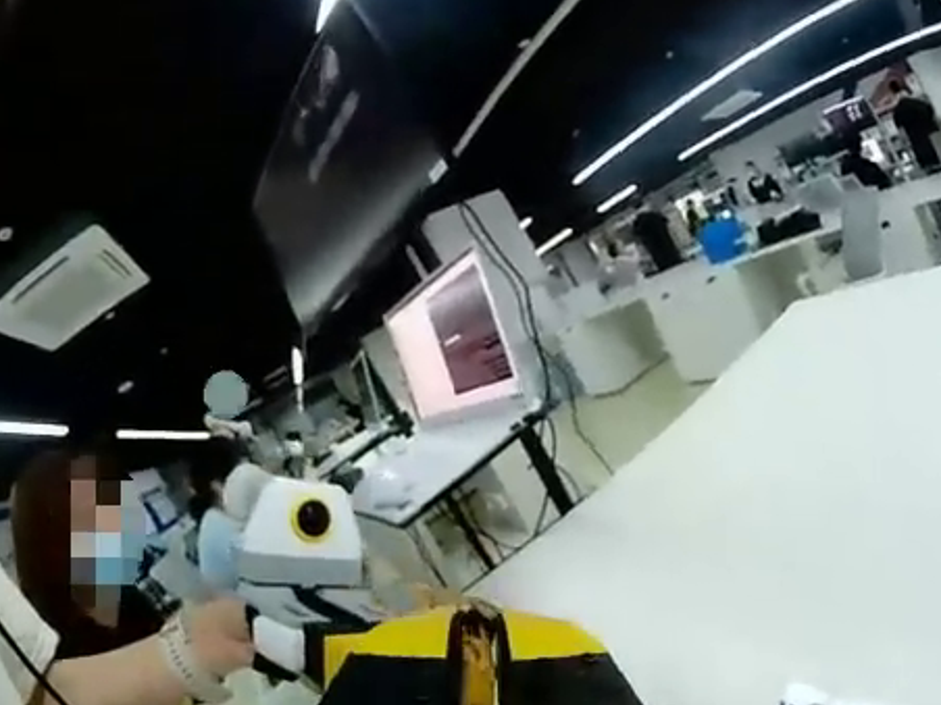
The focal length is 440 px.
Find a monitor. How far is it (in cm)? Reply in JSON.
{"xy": [452, 342], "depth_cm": 70.0}
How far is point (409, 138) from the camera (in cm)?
42.7
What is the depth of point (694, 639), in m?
0.259
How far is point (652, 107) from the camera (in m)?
3.709
